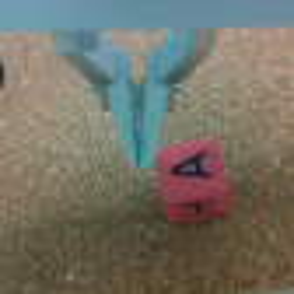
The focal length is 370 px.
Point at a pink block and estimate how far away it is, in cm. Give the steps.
Position in the image: (190, 183)
Opposite edges: (185, 144), (200, 216)
Apparent span = sqrt((200 - 185)^2 + (216 - 144)^2) = 74 px
Physical span ≈ 4.1 cm
Depth = focal length * physical span / apparent span = 370 * 4.1 / 74 = 20.5 cm
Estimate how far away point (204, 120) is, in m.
0.246
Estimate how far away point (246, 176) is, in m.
0.223
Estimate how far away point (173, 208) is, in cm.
19.7
